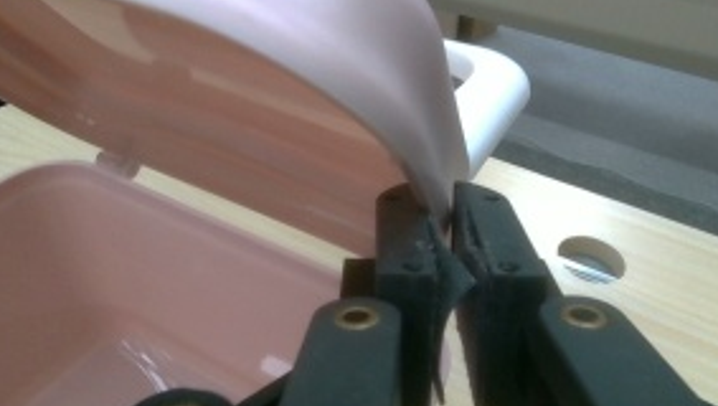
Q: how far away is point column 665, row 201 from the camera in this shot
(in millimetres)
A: ~1420 millimetres
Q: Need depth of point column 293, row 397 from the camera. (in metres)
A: ~0.057 metres
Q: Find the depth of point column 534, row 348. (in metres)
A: ~0.070 metres
